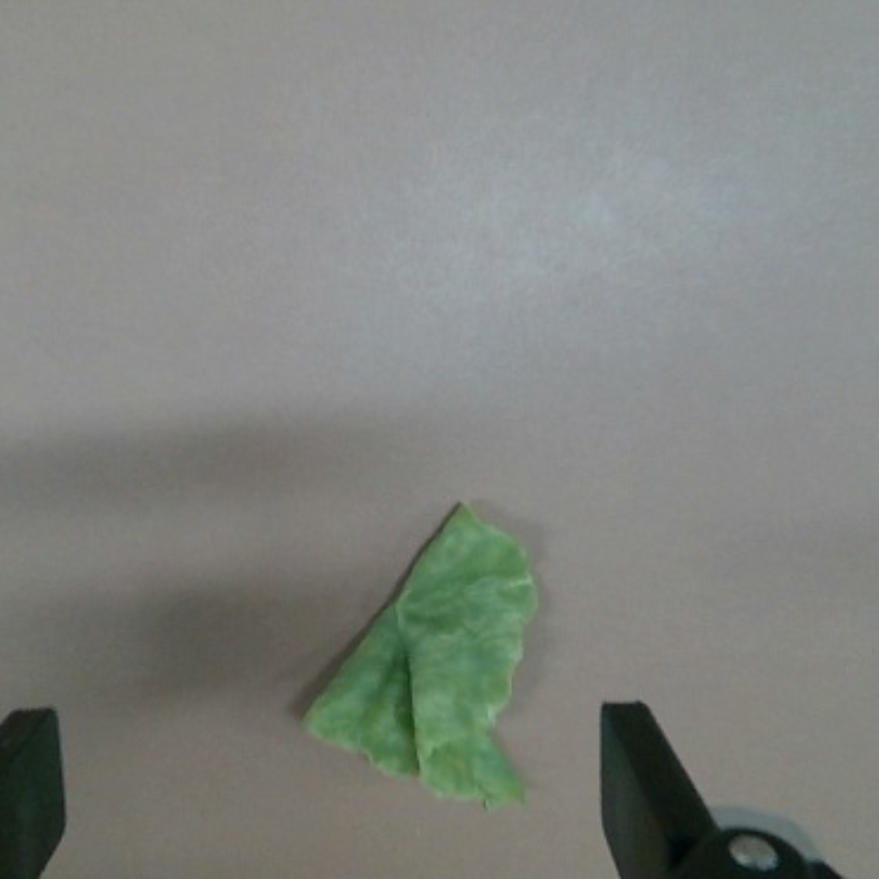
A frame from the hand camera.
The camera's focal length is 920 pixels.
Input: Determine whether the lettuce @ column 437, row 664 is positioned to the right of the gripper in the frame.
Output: Yes.
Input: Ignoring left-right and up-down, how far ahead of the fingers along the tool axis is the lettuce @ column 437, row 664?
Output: Roughly 7.5 in.
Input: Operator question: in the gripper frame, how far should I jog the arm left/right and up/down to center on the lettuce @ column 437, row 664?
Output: 1.2 in to the right, 2.9 in down.
